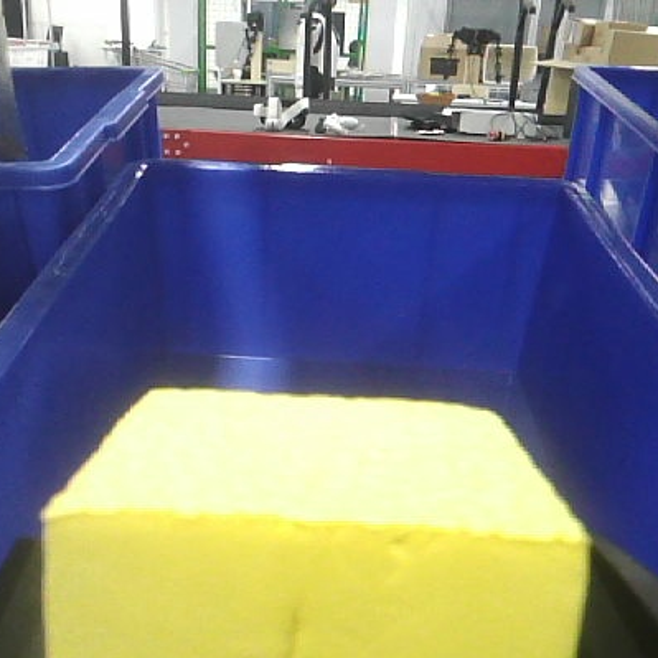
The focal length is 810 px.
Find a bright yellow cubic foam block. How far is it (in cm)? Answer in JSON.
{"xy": [314, 601], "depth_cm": 7.5}
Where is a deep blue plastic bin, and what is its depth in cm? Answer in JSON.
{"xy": [324, 282], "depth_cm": 67.4}
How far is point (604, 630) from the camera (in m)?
0.09
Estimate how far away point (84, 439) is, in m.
0.48
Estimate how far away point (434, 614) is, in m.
0.08
